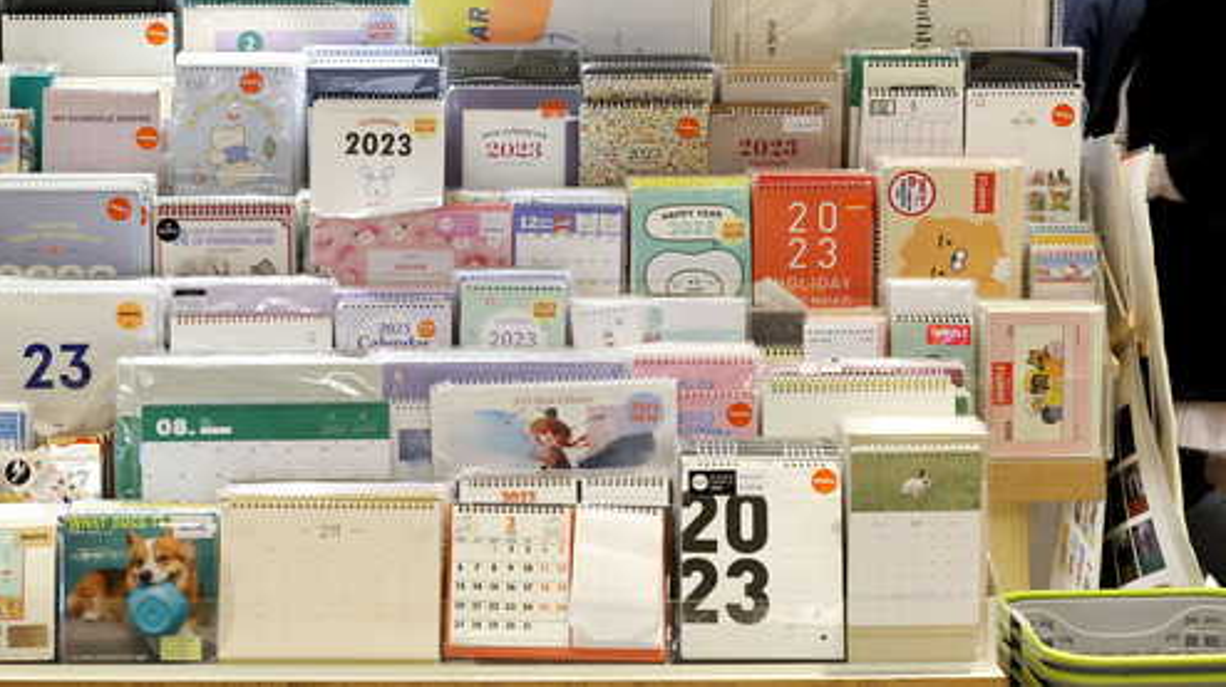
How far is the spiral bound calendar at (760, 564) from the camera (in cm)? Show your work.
Opposite edges: (760, 439), (760, 661)
True span: about 30.0 cm
Apparent span = 661 - 439 = 222 px
Focal length: about 3700 px
Depth = focal length * true span / apparent span = 3700 * 30.0 / 222 = 500.0 cm
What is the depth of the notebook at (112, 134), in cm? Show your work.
Opposite edges: (41, 131), (167, 131)
True span: about 20.8 cm
Apparent span = 167 - 41 = 126 px
Depth = focal length * true span / apparent span = 3700 * 20.8 / 126 = 610.8 cm
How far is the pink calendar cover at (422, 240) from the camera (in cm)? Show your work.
Opposite edges: (308, 240), (513, 240)
True span: about 32.4 cm
Apparent span = 513 - 308 = 205 px
Depth = focal length * true span / apparent span = 3700 * 32.4 / 205 = 584.8 cm
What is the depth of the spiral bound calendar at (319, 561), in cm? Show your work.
Opposite edges: (219, 571), (443, 571)
True span: about 30.1 cm
Apparent span = 443 - 219 = 224 px
Depth = focal length * true span / apparent span = 3700 * 30.1 / 224 = 497.2 cm
